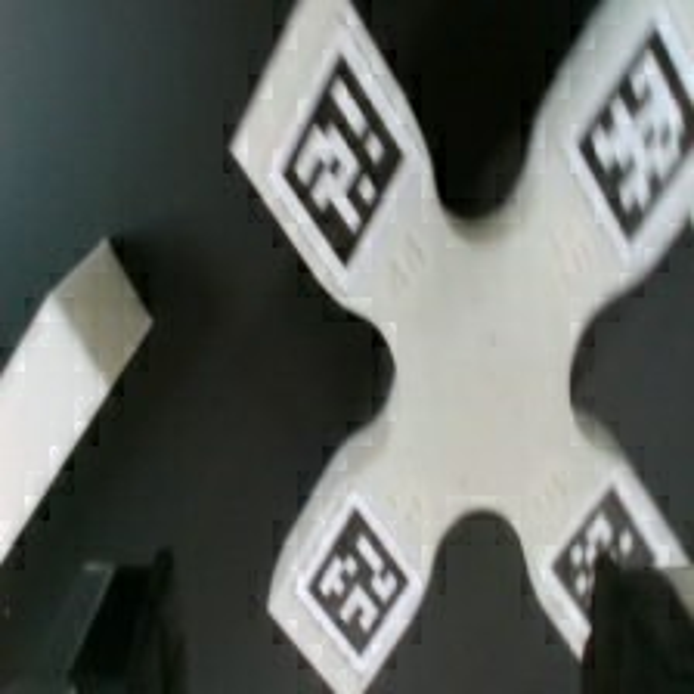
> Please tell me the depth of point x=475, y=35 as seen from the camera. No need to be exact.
Looking through the camera, point x=475, y=35 is about 5 inches away.
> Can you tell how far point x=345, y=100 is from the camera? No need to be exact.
Point x=345, y=100 is at a depth of 4 inches.
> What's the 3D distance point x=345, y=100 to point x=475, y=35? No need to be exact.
Between point x=345, y=100 and point x=475, y=35, the distance is 2 inches.
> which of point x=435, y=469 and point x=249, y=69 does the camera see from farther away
Between point x=435, y=469 and point x=249, y=69, the greater distance from the camera belongs to point x=249, y=69.
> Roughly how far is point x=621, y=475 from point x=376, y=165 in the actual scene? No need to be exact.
The 3D distance between point x=621, y=475 and point x=376, y=165 comes to 3 inches.
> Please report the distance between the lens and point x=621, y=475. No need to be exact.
The z-distance from the camera to point x=621, y=475 is 5 inches.
